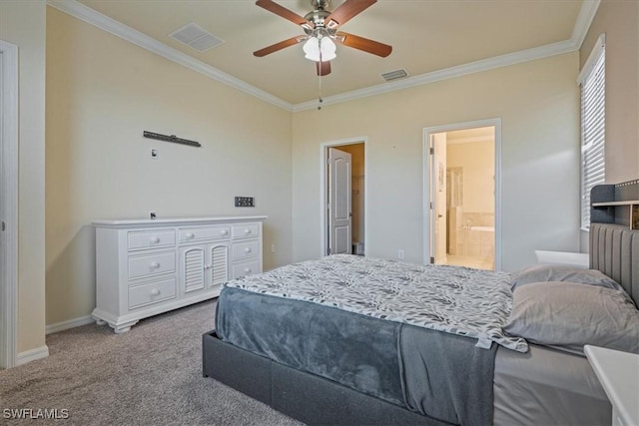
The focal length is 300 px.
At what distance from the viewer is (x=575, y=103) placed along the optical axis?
314 centimetres

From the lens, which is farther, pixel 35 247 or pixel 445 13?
pixel 445 13

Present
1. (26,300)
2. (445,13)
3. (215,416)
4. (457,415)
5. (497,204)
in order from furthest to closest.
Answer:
(497,204), (445,13), (26,300), (215,416), (457,415)

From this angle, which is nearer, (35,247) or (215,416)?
(215,416)

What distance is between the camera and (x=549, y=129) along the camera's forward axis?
327cm

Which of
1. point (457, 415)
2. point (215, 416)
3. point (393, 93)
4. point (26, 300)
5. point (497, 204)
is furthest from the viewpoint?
point (393, 93)

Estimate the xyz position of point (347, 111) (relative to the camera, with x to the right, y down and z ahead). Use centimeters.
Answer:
(43, -155, 461)

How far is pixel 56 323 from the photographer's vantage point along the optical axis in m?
2.57

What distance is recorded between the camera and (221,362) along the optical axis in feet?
5.76

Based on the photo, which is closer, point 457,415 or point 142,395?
point 457,415

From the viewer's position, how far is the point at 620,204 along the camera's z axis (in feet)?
5.55

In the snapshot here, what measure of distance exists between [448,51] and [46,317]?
4.61 meters

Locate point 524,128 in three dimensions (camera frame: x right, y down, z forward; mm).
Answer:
(2294, -949, 3395)

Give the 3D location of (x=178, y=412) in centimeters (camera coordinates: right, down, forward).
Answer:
(-73, 103, 156)

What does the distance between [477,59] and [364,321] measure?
3.55m

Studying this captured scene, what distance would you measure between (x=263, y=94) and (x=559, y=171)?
386 centimetres

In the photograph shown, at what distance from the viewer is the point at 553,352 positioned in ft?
3.43

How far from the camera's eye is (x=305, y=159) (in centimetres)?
508

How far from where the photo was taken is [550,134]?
326 cm

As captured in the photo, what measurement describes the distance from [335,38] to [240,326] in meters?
2.31

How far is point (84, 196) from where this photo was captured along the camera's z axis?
2705 mm

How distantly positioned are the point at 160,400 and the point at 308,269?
3.82ft

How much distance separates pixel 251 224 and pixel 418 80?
2.87 meters
